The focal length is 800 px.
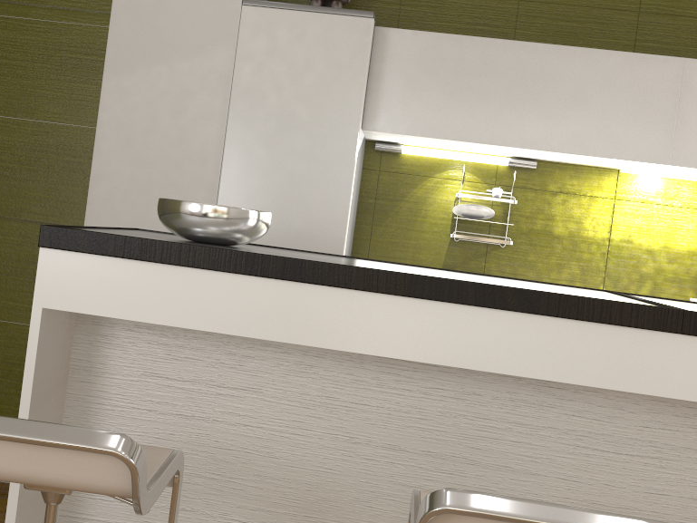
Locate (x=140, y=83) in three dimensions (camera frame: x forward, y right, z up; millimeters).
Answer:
(3227, -849, 723)

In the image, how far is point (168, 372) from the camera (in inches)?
81.9

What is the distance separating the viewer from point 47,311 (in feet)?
6.31

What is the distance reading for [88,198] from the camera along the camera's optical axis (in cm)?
326

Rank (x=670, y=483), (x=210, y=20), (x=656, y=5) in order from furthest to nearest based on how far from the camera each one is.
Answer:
(x=656, y=5)
(x=210, y=20)
(x=670, y=483)

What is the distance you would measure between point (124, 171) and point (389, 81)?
3.76 ft

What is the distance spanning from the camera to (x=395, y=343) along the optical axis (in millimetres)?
1830

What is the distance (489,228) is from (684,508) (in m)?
1.78

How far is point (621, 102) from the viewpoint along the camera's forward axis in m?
3.22

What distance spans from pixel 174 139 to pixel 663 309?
2.09 metres

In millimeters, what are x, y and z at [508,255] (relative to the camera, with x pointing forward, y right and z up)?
(3601, 709, 29)

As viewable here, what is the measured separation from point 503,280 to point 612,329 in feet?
1.61

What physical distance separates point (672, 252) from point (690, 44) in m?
0.91

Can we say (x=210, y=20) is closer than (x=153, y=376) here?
No

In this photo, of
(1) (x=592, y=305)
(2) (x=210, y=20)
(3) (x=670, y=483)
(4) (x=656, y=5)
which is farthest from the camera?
(4) (x=656, y=5)

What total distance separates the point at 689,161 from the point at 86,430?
2.71m

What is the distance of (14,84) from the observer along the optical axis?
128 inches

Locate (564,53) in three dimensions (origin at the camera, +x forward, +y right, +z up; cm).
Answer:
(323, 87, 84)

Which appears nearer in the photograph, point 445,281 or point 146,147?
point 445,281

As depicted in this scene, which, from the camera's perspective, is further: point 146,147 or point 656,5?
point 656,5

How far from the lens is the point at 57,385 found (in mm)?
2042

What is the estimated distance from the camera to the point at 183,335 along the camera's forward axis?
2077 millimetres

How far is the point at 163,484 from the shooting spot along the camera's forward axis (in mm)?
1457
